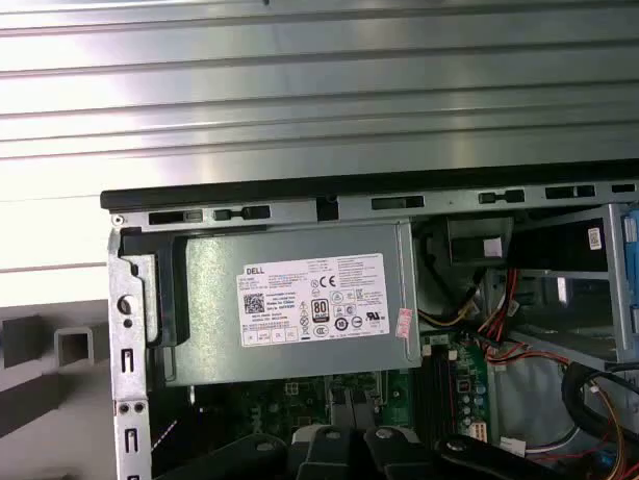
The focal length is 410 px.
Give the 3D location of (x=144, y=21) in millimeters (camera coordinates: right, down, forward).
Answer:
(-163, -203, 385)

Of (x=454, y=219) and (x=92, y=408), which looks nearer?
(x=454, y=219)

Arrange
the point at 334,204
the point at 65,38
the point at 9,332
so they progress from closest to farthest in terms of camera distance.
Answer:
the point at 334,204 → the point at 9,332 → the point at 65,38

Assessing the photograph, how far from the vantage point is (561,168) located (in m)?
0.211

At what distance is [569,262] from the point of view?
25.8cm

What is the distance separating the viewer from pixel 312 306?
0.703 ft

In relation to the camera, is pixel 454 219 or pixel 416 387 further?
pixel 416 387

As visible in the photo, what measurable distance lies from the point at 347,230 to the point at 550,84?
0.308 meters

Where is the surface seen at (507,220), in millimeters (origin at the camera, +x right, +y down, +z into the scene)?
(102, -11, 221)

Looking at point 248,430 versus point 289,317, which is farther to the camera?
point 248,430

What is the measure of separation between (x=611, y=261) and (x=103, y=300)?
38.1 cm

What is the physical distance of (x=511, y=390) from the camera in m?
0.365

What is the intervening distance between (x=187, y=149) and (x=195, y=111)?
0.036 m

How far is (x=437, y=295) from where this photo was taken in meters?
0.365

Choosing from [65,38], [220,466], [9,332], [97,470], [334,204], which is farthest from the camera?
[65,38]

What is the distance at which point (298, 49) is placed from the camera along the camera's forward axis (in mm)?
387

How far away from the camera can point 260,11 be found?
38.8 centimetres

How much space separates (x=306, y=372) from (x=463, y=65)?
1.077 ft

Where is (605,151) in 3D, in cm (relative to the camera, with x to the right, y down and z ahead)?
(27.6, -8.6, 39.1)

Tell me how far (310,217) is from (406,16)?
11.27 inches

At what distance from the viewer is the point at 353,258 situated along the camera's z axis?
0.216m

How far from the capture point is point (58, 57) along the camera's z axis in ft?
1.250

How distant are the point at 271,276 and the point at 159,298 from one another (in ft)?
0.182
